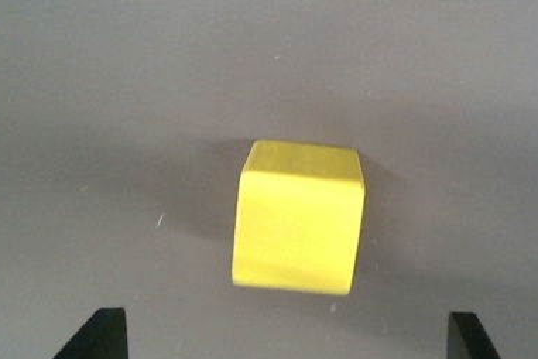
**Question:** Test: the yellow block width greater than 0.07 m?
a. No b. Yes
**Answer:** a

**Question:** At what distance from the camera does the yellow block appear?
a. 0.452 m b. 0.942 m c. 1.963 m d. 0.217 m
**Answer:** d

